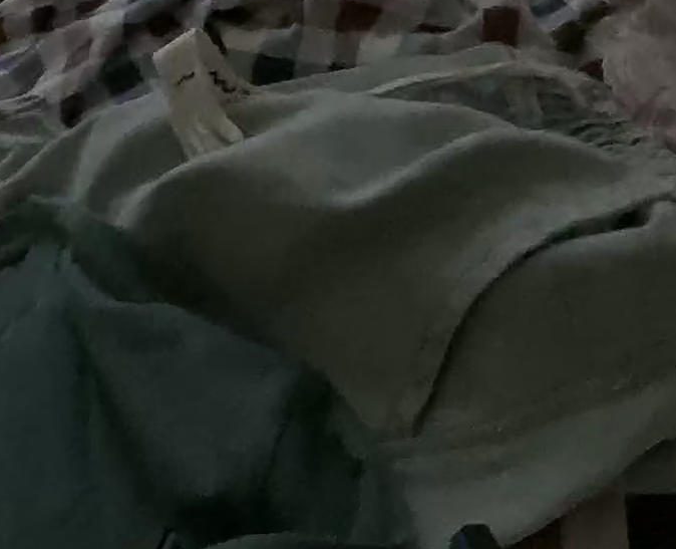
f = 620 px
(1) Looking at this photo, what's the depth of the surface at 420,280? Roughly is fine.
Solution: approx. 211 mm
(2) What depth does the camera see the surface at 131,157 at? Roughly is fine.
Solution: approx. 283 mm
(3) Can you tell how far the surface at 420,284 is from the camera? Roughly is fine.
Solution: approx. 211 mm
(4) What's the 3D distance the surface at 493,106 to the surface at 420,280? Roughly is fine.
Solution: approx. 118 mm
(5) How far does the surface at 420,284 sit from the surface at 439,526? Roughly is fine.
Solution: approx. 82 mm
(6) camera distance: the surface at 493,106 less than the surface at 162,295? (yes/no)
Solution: no
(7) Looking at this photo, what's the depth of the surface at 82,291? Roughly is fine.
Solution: approx. 234 mm
